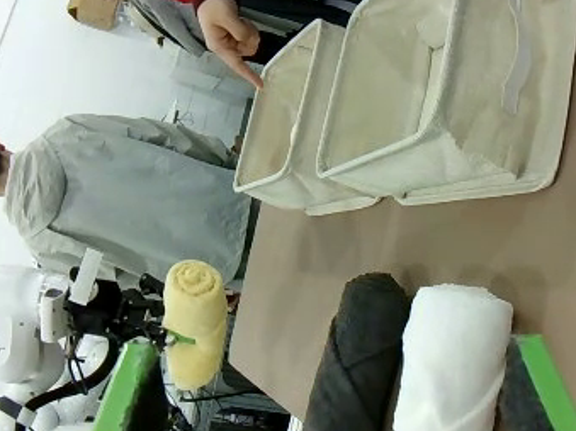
### Less than 130 centimeters from the camera: is that where the dark grey towel at pixel (345, 367) is? Answer yes or no.
yes

### the depth at point (282, 124)?
102.3 centimeters

### camera to point (571, 365) distance pls
41.6 centimeters

### I'd like the distance from the camera to point (0, 19).
448.6 centimeters

### how far behind point (442, 396), depth-wise, is point (398, 328)?
17.2 centimeters

### Could you work out the distance between the dark grey towel at pixel (345, 367) and point (325, 326)?
23.6 centimeters

### Point (325, 326) — depth?
86.2 centimeters

